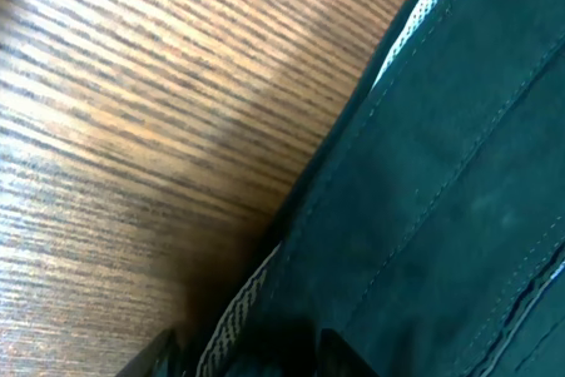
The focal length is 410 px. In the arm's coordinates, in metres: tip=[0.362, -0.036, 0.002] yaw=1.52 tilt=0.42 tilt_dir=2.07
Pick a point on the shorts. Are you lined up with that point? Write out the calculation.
Shorts: at (477, 167)
Where the gripper would land: (234, 327)
Offset right in the picture ≈ 0.077 m
Offset up in the picture ≈ 0.039 m
Picture right, in the arm's axes = (cos(yaw), sin(yaw)) = (cos(1.52), sin(1.52)) = (0.051, 0.999)
Picture up, in the arm's axes = (-sin(yaw), cos(yaw)) = (-0.999, 0.051)
Move = offset right × picture right + offset up × picture up = 0.077 × (0.051, 0.999) + 0.039 × (-0.999, 0.051) = (-0.035, 0.079) m
New position = tip + move = (0.362, -0.036) + (-0.035, 0.079) = (0.327, 0.043) m
Distance to move = √((-0.035)² + 0.079²) = 0.086 m
Lined up (within 0.02 m)? 0.086 ≥ 0.02, so no
